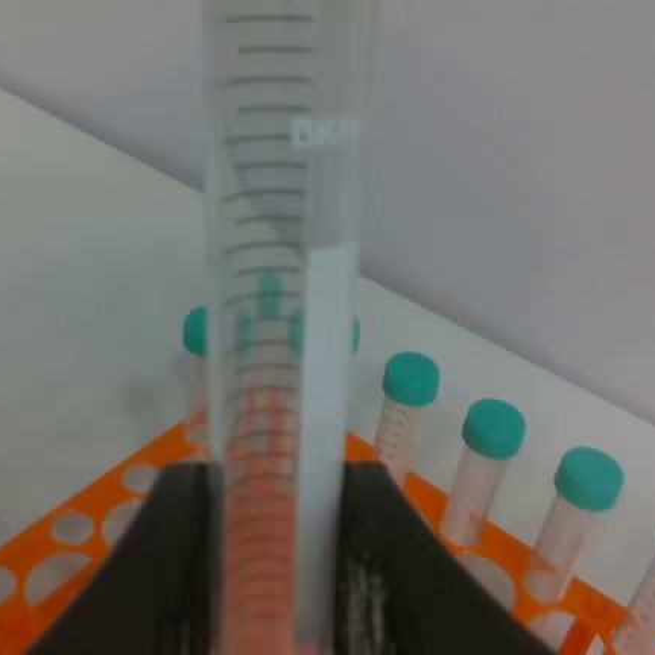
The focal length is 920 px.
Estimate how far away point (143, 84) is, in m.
0.700
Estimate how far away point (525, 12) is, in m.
0.487
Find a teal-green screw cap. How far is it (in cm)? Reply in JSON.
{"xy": [412, 374], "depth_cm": 36.3}
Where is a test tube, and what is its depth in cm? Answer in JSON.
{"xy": [493, 430], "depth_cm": 35.6}
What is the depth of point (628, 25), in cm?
45.6
